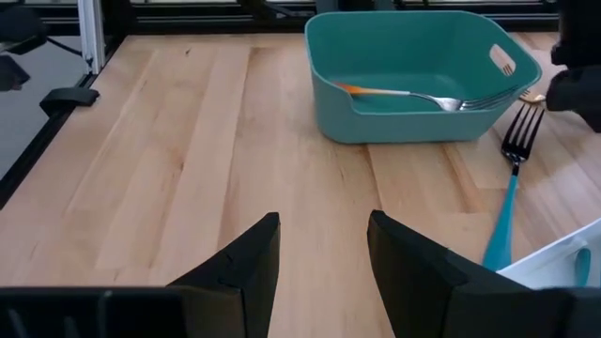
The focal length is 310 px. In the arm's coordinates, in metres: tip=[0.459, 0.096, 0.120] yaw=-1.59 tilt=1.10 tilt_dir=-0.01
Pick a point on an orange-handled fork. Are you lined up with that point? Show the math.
Orange-handled fork: at (412, 94)
Where the gripper would land if lowered vertically: (315, 326)
Offset right in the picture ≈ 0.119 m
Offset up in the picture ≈ 0.242 m
Picture right, in the arm's axes = (cos(yaw), sin(yaw)) = (cos(-1.59), sin(-1.59)) = (-0.019, -1.000)
Picture up, in the arm's axes = (-sin(yaw), cos(yaw)) = (1.000, -0.019)
Move = offset right × picture right + offset up × picture up = 0.119 × (-0.019, -1.000) + 0.242 × (1.000, -0.019) = (0.240, -0.124) m
Goal = tip + move = (0.459, 0.096) + (0.240, -0.124) = (0.699, -0.028) m
Length of the move = √(0.240² + (-0.124)²) = 0.270 m
Lined up (within 0.02 m)? 0.270 ≥ 0.02, so no
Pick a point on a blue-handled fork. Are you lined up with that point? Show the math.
Blue-handled fork: at (508, 196)
Where the gripper would land if lowered vertically: (315, 326)
Offset right in the picture ≈ 0.175 m
Offset up in the picture ≈ 0.105 m
Picture right, in the arm's axes = (cos(yaw), sin(yaw)) = (cos(-1.59), sin(-1.59)) = (-0.019, -1.000)
Picture up, in the arm's axes = (-sin(yaw), cos(yaw)) = (1.000, -0.019)
Move = offset right × picture right + offset up × picture up = 0.175 × (-0.019, -1.000) + 0.105 × (1.000, -0.019) = (0.102, -0.177) m
Goal = tip + move = (0.459, 0.096) + (0.102, -0.177) = (0.561, -0.081) m
Length of the move = √(0.102² + (-0.177)²) = 0.204 m
Lined up (within 0.02 m)? 0.204 ≥ 0.02, so no
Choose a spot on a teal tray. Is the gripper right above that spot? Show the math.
Teal tray: at (412, 118)
Where the gripper would land if lowered vertically: (315, 326)
Offset right in the picture ≈ 0.090 m
Offset up in the picture ≈ 0.158 m
Picture right, in the arm's axes = (cos(yaw), sin(yaw)) = (cos(-1.59), sin(-1.59)) = (-0.019, -1.000)
Picture up, in the arm's axes = (-sin(yaw), cos(yaw)) = (1.000, -0.019)
Move = offset right × picture right + offset up × picture up = 0.090 × (-0.019, -1.000) + 0.158 × (1.000, -0.019) = (0.156, -0.093) m
Goal = tip + move = (0.459, 0.096) + (0.156, -0.093) = (0.615, 0.003) m
Length of the move = √(0.156² + (-0.093)²) = 0.182 m
Lined up (within 0.02 m)? 0.182 ≥ 0.02, so no
